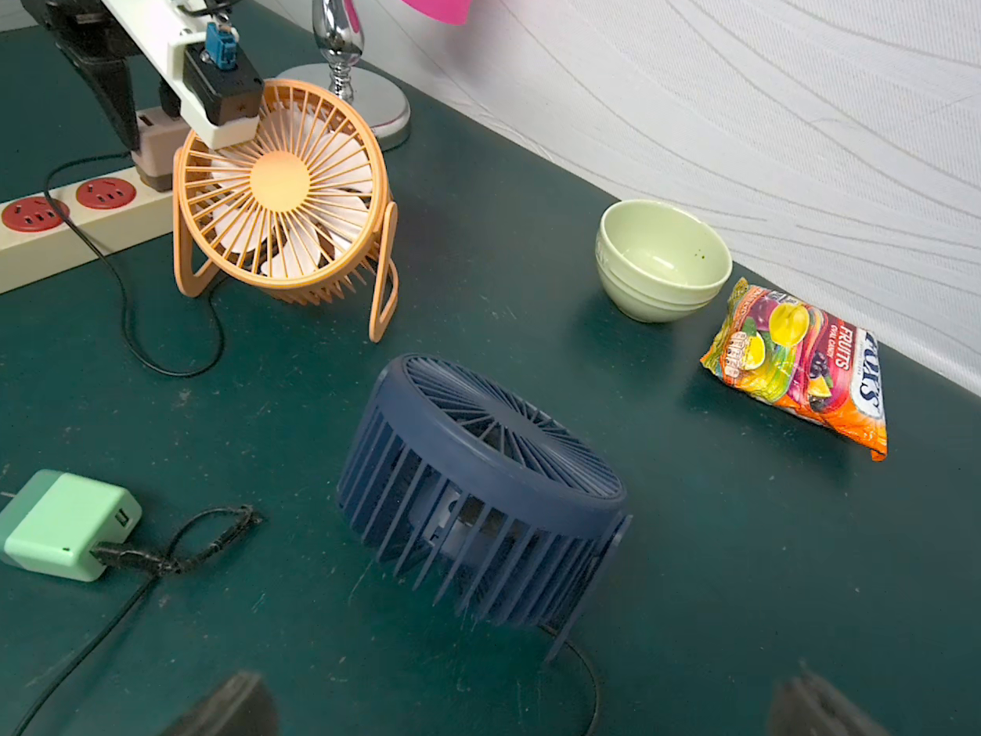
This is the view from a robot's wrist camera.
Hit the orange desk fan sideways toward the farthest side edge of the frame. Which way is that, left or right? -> right
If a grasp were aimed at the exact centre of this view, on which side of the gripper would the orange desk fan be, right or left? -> left
